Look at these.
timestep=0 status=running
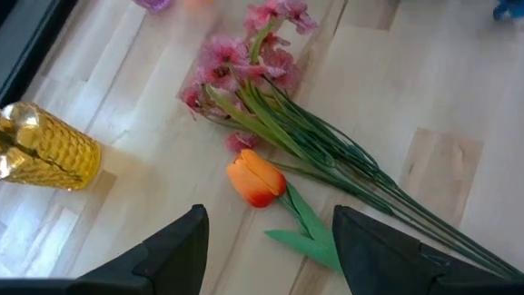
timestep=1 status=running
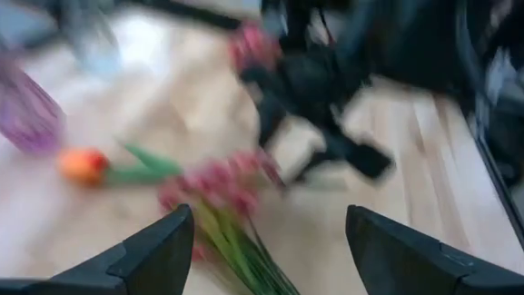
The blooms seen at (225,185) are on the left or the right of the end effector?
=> left
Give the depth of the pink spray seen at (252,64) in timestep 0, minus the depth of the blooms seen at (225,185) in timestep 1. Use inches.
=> -2 in
